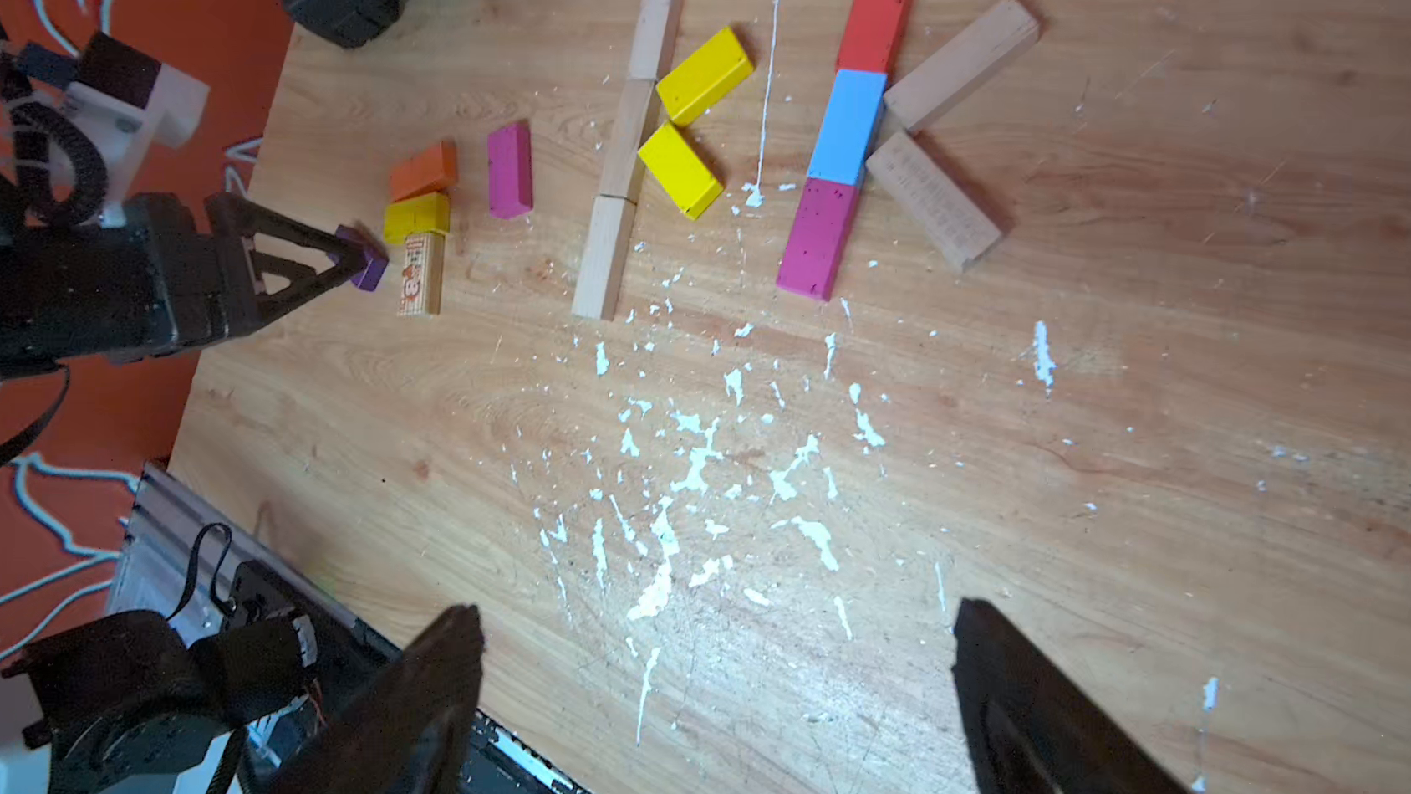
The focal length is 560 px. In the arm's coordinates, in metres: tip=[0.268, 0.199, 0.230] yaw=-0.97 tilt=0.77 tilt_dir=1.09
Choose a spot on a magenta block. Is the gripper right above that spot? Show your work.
Magenta block: at (823, 219)
Where the gripper would land: (897, 503)
Error right in the image ~ -0.029 m
Error up in the image ~ 0.141 m
Image right, in the arm's axes = (cos(yaw), sin(yaw)) = (cos(-0.97), sin(-0.97)) = (0.565, -0.825)
Image up, in the arm's axes = (-sin(yaw), cos(yaw)) = (0.825, 0.565)
Move = error right * image right + error up * image up = -0.029 * (0.565, -0.825) + 0.141 * (0.825, 0.565) = (0.100, 0.104) m
Goal = tip + move = (0.268, 0.199) + (0.100, 0.104) = (0.368, 0.303) m
Distance to move = sqrt(0.100**2 + 0.104**2) = 0.144 m
Lined up (within 0.02 m)? 0.144 >= 0.02, so no
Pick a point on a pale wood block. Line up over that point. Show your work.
Pale wood block: at (957, 227)
Where the gripper would land: (897, 503)
Error right in the image ~ 0.038 m
Error up in the image ~ 0.128 m
Image right, in the arm's axes = (cos(yaw), sin(yaw)) = (cos(-0.97), sin(-0.97)) = (0.565, -0.825)
Image up, in the arm's axes = (-sin(yaw), cos(yaw)) = (0.825, 0.565)
Move = error right * image right + error up * image up = 0.038 * (0.565, -0.825) + 0.128 * (0.825, 0.565) = (0.127, 0.041) m
Goal = tip + move = (0.268, 0.199) + (0.127, 0.041) = (0.395, 0.240) m
Distance to move = sqrt(0.127**2 + 0.041**2) = 0.133 m
Lined up already (within 0.02 m)? 0.133 >= 0.02, so no
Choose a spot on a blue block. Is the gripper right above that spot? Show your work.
Blue block: at (857, 87)
Where the gripper would land: (897, 503)
Error right in the image ~ -0.008 m
Error up in the image ~ 0.210 m
Image right, in the arm's axes = (cos(yaw), sin(yaw)) = (cos(-0.97), sin(-0.97)) = (0.565, -0.825)
Image up, in the arm's axes = (-sin(yaw), cos(yaw)) = (0.825, 0.565)
Move = error right * image right + error up * image up = -0.008 * (0.565, -0.825) + 0.210 * (0.825, 0.565) = (0.169, 0.125) m
Goal = tip + move = (0.268, 0.199) + (0.169, 0.125) = (0.437, 0.324) m
Distance to move = sqrt(0.169**2 + 0.125**2) = 0.210 m
Lined up (within 0.02 m)? 0.210 >= 0.02, so no
